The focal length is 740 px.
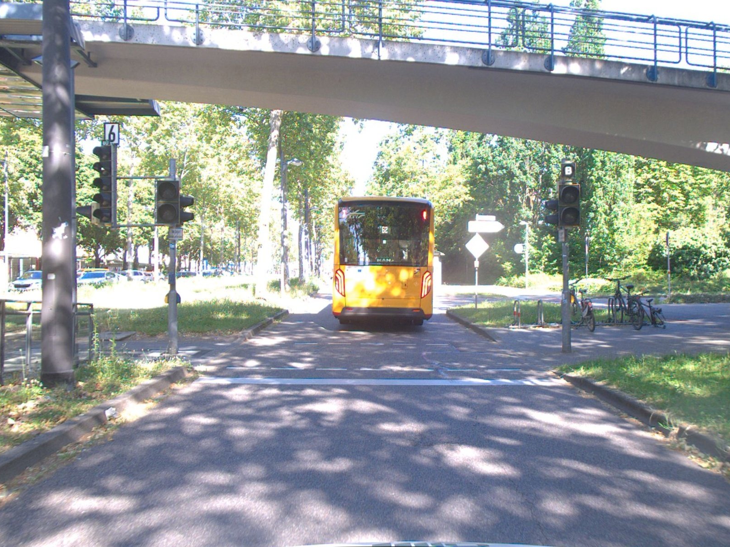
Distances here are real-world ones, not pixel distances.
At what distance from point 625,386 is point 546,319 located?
10.9 m

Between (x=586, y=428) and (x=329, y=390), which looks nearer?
(x=586, y=428)

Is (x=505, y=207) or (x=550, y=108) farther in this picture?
(x=505, y=207)

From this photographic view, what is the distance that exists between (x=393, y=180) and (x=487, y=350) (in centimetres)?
5033

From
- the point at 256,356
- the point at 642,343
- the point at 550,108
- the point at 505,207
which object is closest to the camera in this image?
the point at 256,356

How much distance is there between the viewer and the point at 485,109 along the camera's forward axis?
15307mm

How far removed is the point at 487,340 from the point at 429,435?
9911 mm

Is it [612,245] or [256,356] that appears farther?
[612,245]

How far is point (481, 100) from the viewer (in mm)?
15296

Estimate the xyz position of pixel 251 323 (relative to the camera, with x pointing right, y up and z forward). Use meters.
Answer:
(-2.78, -1.17, 18.27)

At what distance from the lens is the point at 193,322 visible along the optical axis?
19.8 metres

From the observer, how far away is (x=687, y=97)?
606 inches

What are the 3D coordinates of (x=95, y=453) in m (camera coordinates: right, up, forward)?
(-2.28, -1.46, 6.34)

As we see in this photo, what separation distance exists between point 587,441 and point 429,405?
2.22m

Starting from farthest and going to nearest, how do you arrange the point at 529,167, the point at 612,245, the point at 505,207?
the point at 505,207 > the point at 529,167 > the point at 612,245

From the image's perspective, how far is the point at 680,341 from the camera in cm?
1418

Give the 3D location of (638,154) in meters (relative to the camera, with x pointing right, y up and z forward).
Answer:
(6.40, 2.66, 17.04)

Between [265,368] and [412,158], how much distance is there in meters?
48.4

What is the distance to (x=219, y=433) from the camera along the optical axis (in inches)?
279

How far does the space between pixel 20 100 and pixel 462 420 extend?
13304 mm

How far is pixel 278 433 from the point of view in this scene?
23.2ft

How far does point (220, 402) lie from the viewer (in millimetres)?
8621

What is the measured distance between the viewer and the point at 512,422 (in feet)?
25.1
